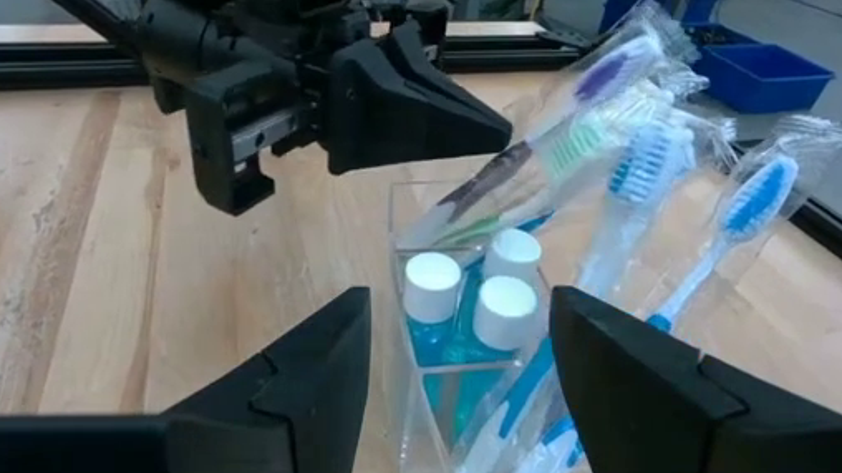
Prompt: Before approaching the wrapped brush @ (572,138), how far must I move horizontally and vertically to be lined up?
(A) 45 mm left; 16 mm up
(B) 45 mm right; 16 mm up
Response: B

Prompt: Work out how far the wrapped brush @ (572,138) is from the camera's viewpoint.
(A) 182 mm
(B) 127 mm
(C) 89 mm
Response: A

